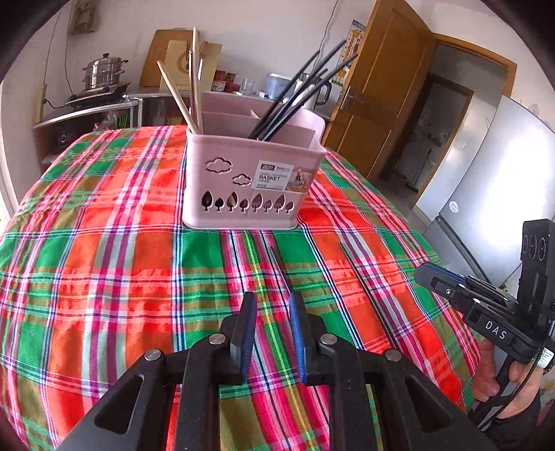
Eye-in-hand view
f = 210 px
### How far does the surface at [249, 390] lie from the point of view of this shot? Reply in plain English.
The distance between the lens and the surface at [249, 390] is 5.2 in.

### So how far away from us is the surface at [227, 280] in this picture? Reply in plain English.
The surface at [227, 280] lies at roughly 7.8 in from the camera.

### If you measured straight from the surface at [249, 390] to the surface at [227, 280] with a ruler, what would you get? Reply in plain English.
The real-world distance between the surface at [249, 390] and the surface at [227, 280] is approximately 4.1 in.

### Who is nearer to the camera, the surface at [346, 279] or the surface at [258, 407]? Reply in plain English.
Comparing how far the surface at [346, 279] and the surface at [258, 407] are from the camera, the nearer is the surface at [258, 407].

### State how much farther from the camera the surface at [427, 111] is than the surface at [194, 265]. Reply in plain English.
The extra depth of the surface at [427, 111] over the surface at [194, 265] is 81.4 in.

